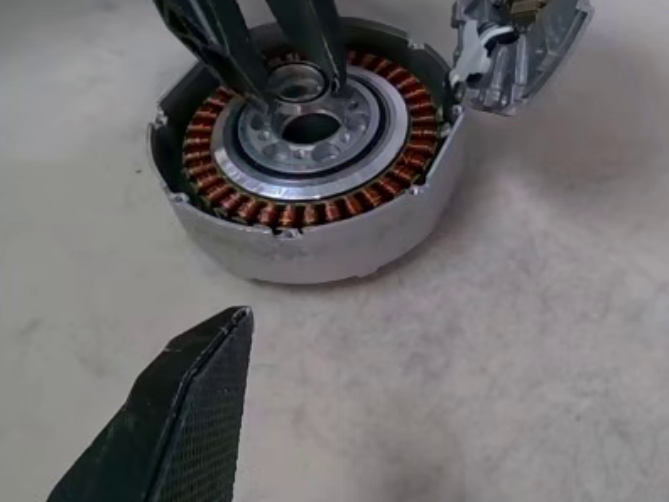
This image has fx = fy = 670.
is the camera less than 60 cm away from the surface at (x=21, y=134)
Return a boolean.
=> True
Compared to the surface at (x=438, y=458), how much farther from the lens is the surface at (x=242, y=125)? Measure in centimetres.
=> 4.3
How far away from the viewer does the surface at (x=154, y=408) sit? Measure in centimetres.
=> 7.7
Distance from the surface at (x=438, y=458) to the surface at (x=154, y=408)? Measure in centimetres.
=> 9.4
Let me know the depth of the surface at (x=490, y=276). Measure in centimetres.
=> 18.3
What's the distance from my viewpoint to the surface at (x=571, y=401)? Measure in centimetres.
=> 15.8
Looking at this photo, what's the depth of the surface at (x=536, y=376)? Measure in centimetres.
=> 16.3
